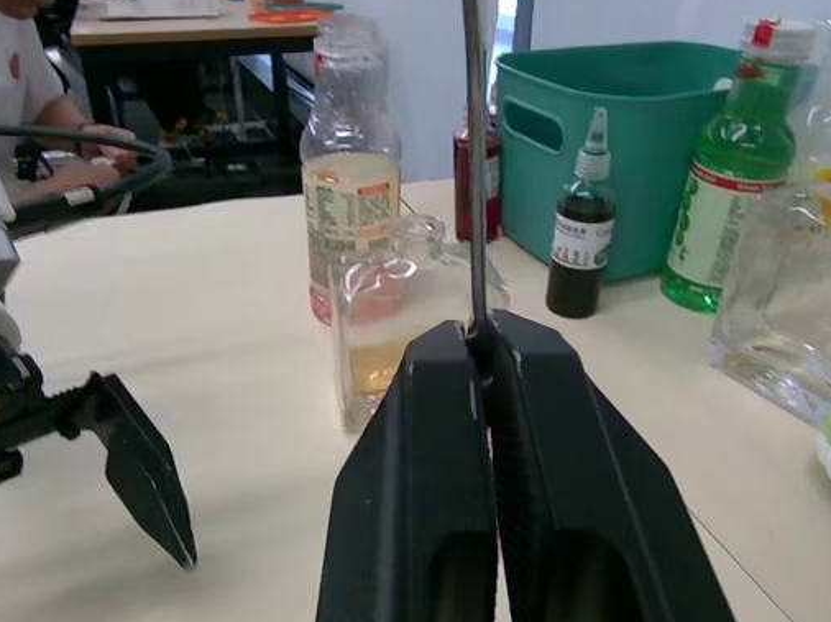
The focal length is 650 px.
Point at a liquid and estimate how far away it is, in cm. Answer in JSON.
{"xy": [352, 187], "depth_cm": 39.0}
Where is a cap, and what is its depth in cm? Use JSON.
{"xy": [771, 38], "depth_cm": 38.6}
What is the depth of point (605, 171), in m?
0.411
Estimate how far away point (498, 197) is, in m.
0.537
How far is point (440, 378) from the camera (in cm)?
7.2
